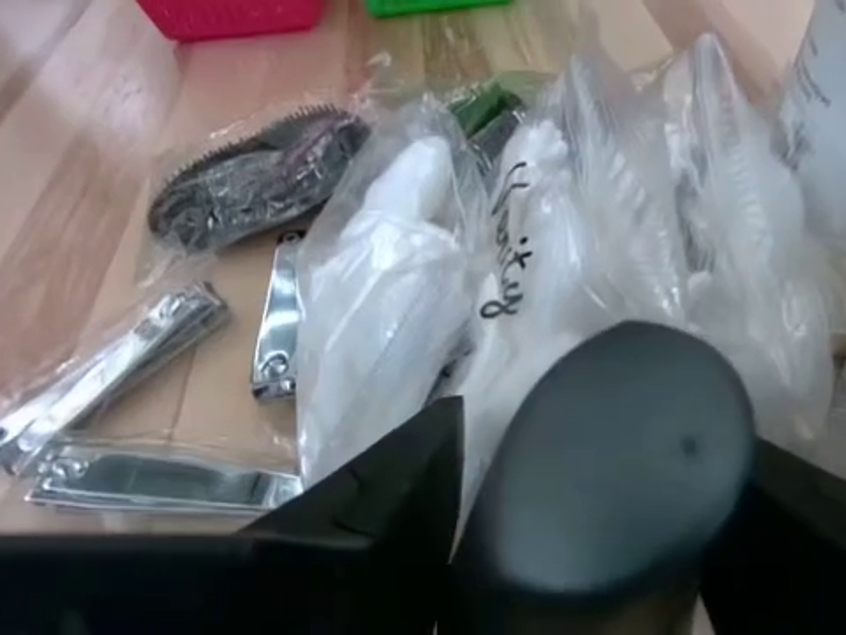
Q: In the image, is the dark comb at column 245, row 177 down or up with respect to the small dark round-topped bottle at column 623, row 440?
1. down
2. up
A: 2.
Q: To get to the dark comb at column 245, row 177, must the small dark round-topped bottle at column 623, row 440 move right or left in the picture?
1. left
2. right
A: 1.
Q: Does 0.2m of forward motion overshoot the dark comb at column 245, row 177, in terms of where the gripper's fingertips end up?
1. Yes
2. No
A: 1.
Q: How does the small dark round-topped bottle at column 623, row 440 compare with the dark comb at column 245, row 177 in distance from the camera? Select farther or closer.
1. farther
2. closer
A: 2.
